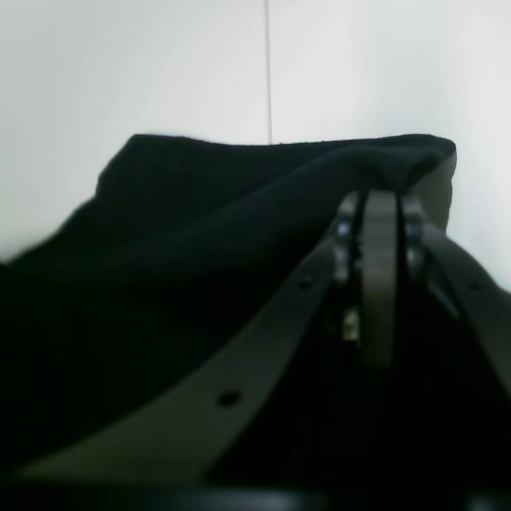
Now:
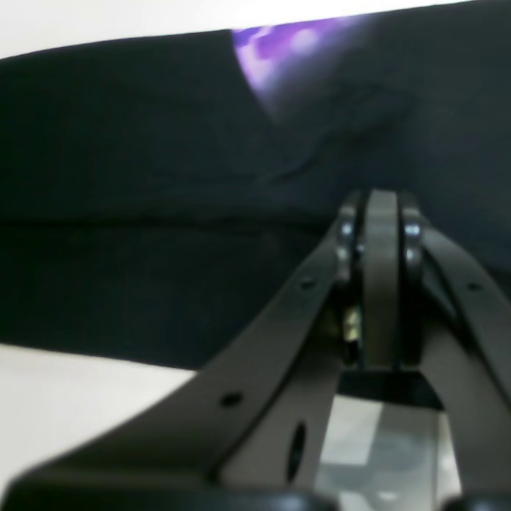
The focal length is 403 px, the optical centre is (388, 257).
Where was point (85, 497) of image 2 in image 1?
on the gripper
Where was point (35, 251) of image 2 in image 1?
out of view
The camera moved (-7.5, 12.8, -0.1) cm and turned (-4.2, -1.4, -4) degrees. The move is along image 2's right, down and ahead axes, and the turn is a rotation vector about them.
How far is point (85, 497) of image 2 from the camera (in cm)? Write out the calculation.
Same point in image 1: it moves with the camera, so can't triangulate
Estimated depth ≈ 3.7 cm
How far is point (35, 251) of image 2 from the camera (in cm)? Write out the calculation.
Same point in image 1: out of view, so can't triangulate
Estimated depth ≈ 19.1 cm
